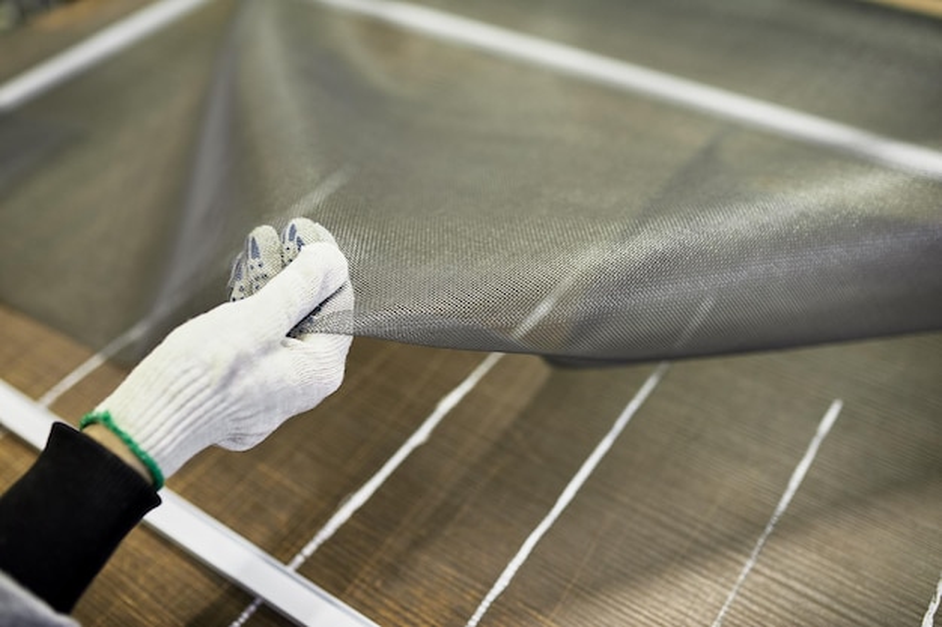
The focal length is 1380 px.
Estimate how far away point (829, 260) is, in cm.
105.4
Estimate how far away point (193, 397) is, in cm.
88.7
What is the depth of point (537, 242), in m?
1.034
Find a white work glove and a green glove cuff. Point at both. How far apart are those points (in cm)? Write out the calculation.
White work glove: pixel (243, 354), depth ≈ 90.2 cm
Green glove cuff: pixel (127, 441), depth ≈ 88.1 cm
Gap across the image ≈ 9.0 cm
Depth gap = 90.2 − 88.1 = 2.1 cm
Straight-line distance = √(gap across the image² + depth gap²) = √(9.0² + 2.1²) = 9.2 cm
